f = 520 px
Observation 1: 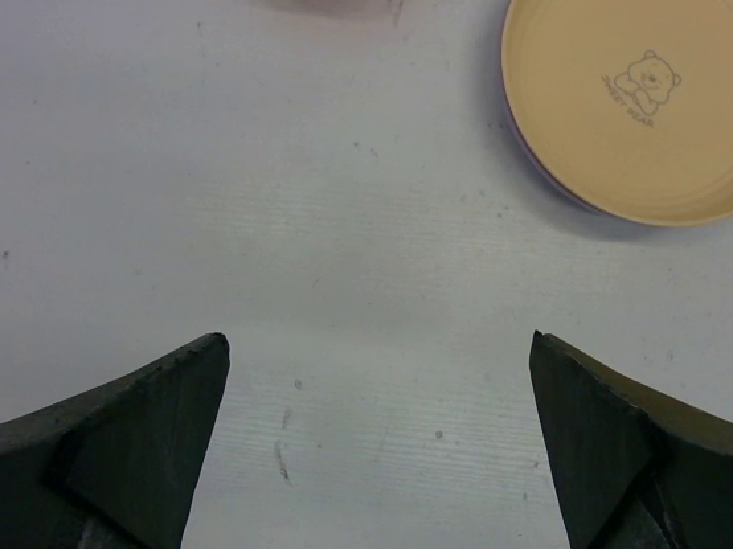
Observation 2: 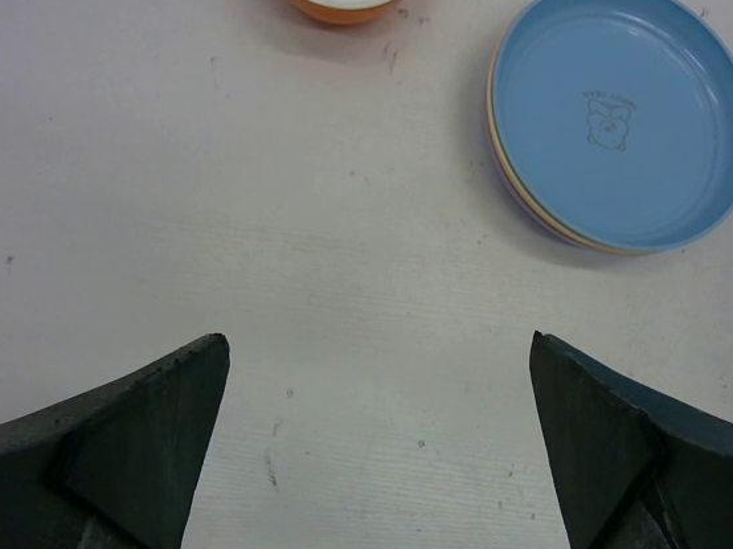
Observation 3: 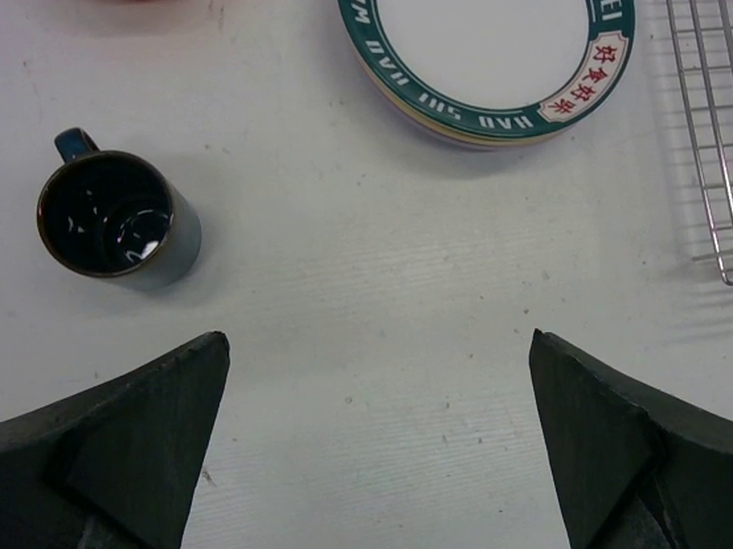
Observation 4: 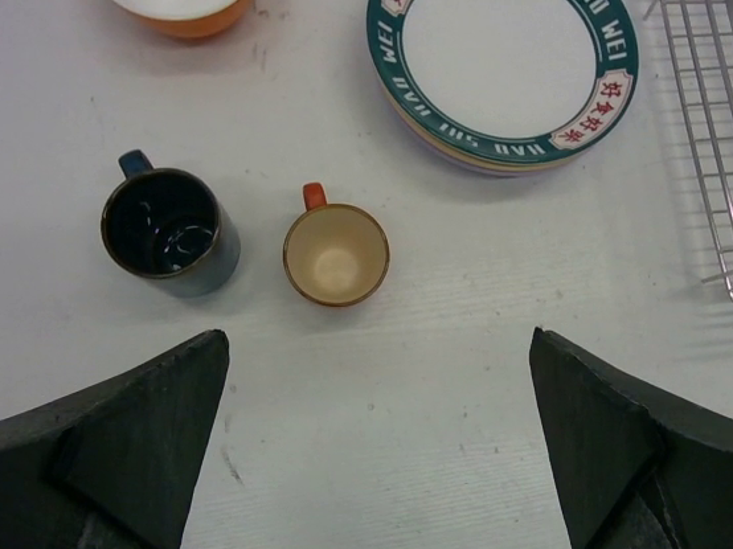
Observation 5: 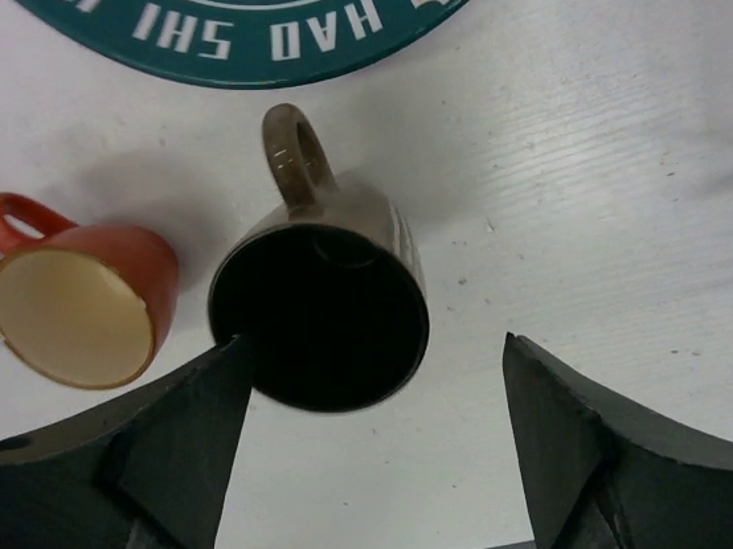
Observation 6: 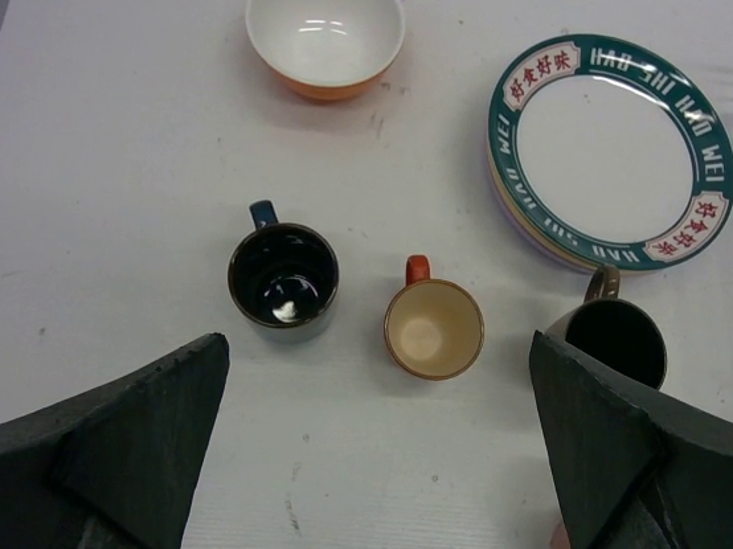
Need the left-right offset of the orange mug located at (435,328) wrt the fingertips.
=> 3.3 centimetres to the right
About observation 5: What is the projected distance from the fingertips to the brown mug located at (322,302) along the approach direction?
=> 5.2 centimetres
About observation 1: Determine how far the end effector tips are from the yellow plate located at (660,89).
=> 29.6 centimetres
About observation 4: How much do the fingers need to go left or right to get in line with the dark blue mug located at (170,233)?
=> 14.6 centimetres to the left
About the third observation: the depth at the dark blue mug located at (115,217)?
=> 30.6 centimetres
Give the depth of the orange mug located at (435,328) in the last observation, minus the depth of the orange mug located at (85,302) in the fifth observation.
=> 17.6 centimetres
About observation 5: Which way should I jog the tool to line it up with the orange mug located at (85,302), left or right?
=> left
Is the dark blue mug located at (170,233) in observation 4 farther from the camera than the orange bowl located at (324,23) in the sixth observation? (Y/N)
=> N
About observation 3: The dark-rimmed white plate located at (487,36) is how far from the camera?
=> 34.3 centimetres
